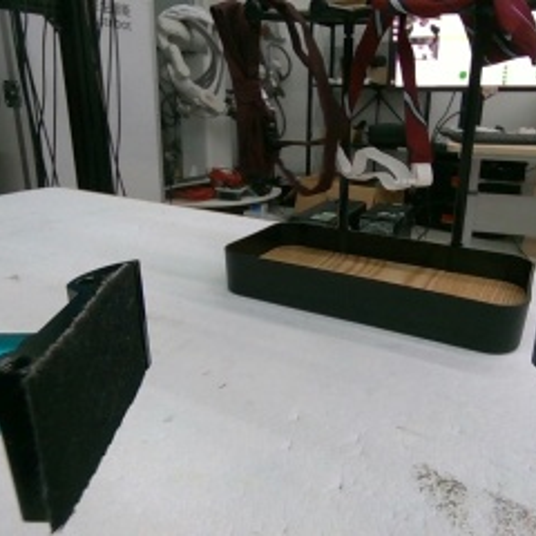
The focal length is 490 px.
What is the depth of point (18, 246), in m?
0.435
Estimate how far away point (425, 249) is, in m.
0.368
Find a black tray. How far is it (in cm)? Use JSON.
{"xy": [476, 324], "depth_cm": 26.5}
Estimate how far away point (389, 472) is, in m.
0.183
